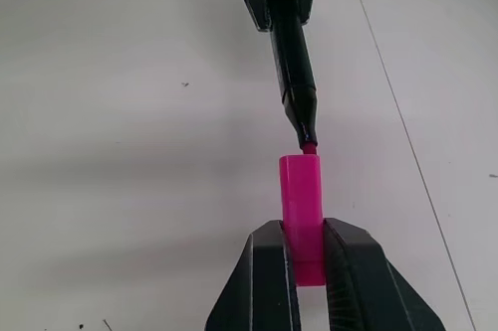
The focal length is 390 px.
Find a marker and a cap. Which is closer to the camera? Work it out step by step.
Marker: pixel (290, 64), depth ≈ 13.6 cm
Cap: pixel (301, 202), depth ≈ 9.8 cm
Comparison: 9.8 < 13.6
Answer: cap
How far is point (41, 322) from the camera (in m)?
0.153
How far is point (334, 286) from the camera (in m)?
0.082
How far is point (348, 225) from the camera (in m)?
0.093
